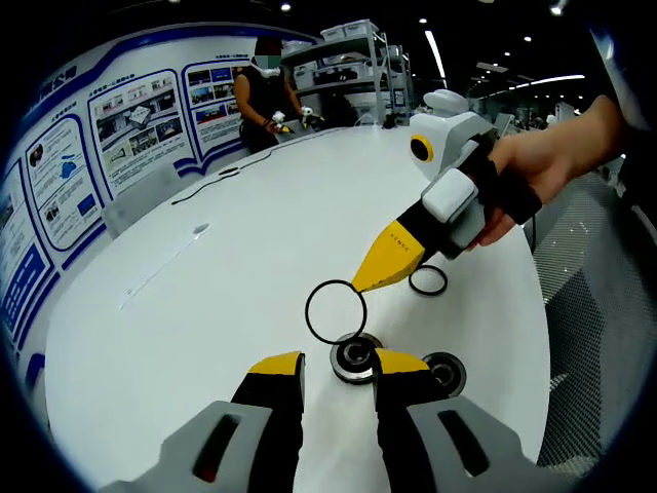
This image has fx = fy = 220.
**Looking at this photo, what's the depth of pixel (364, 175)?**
51.3 cm

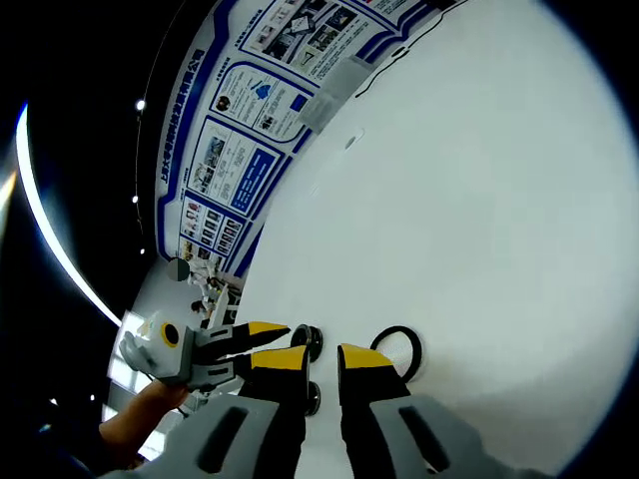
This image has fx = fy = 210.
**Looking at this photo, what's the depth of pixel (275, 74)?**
148.6 cm

